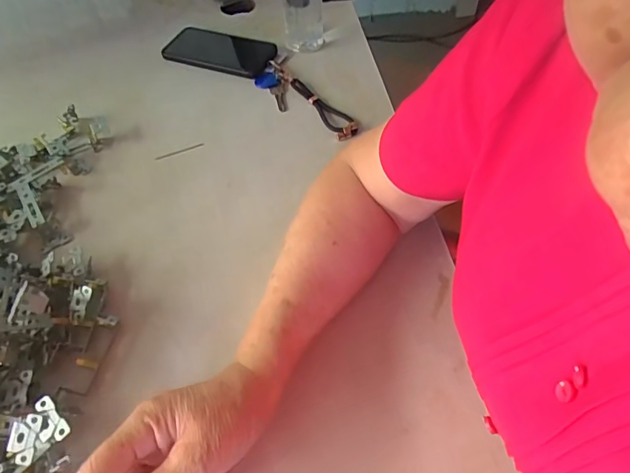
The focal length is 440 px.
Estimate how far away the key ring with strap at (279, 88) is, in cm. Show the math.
Edge pixels: (268, 61), (344, 140)
Physical size across the line of sight ~ 14.9 cm
Apparent size = sqrt((344 - 268)**2 + (140 - 61)**2) = 110 px
Distance = focal length * physical size / apparent size = 440 * 14.9 / 110 = 59.6 cm
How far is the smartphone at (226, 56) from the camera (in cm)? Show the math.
Edge pixels: (167, 43), (268, 64)
Physical size across the line of sight ~ 15.5 cm
Apparent size = sqrt((268 - 167)**2 + (64 - 43)**2) = 103 px
Distance = focal length * physical size / apparent size = 440 * 15.5 / 103 = 66.2 cm
